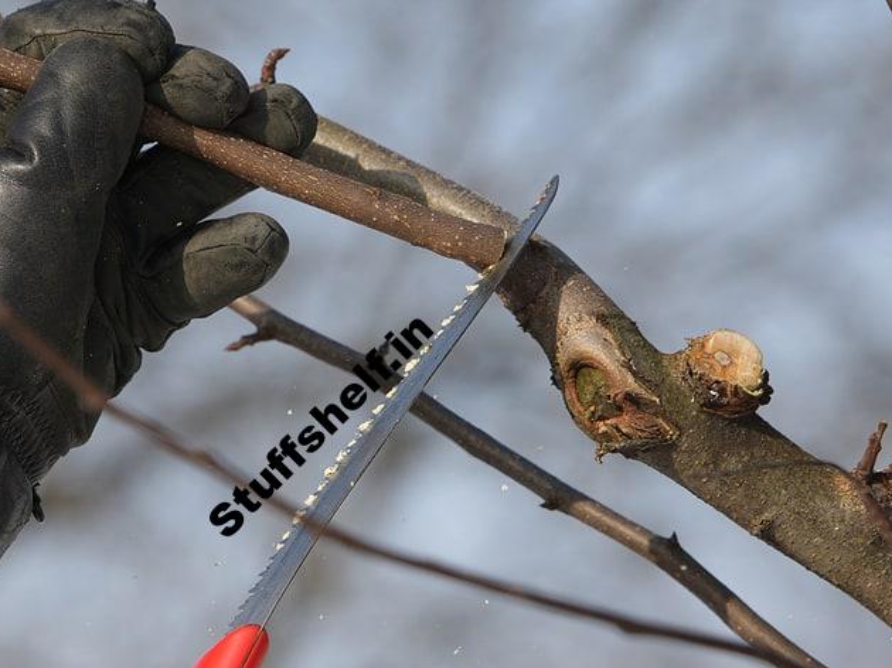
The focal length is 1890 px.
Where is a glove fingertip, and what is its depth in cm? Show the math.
Position in the image: (232, 259)
Edges: (189, 293), (279, 224)
Size in the image = sqrt((279 - 189)^2 + (293 - 224)^2) = 113 px
True size: about 4.9 cm
Depth = focal length * true size / size in the image = 1890 * 4.9 / 113 = 82.0 cm
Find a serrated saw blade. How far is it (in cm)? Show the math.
Position in the image: (378, 432)
Edges: (234, 627), (557, 177)
Size in the image = sqrt((557 - 234)^2 + (627 - 177)^2) = 554 px
True size: about 21.8 cm
Depth = focal length * true size / size in the image = 1890 * 21.8 / 554 = 74.4 cm
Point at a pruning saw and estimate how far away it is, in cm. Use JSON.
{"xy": [292, 551], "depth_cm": 73.1}
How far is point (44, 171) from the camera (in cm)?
78.4
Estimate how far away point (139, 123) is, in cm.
80.4
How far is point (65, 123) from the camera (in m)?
0.778
